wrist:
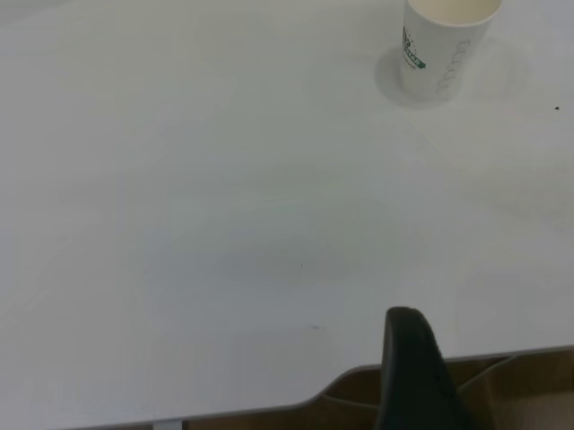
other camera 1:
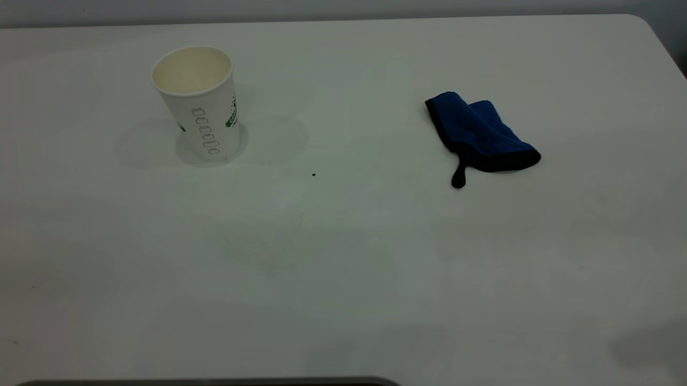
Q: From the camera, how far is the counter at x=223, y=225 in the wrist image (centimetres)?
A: 52.9 centimetres
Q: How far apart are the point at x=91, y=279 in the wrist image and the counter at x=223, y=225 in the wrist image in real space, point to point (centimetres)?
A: 12.9 centimetres
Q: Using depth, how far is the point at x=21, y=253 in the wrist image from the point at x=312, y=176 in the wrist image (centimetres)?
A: 28.6 centimetres
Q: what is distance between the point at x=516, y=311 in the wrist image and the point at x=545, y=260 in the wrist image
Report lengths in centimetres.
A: 6.0 centimetres
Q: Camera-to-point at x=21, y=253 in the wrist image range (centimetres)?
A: 51.8 centimetres
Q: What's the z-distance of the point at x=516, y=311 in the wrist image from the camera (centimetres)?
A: 48.7 centimetres
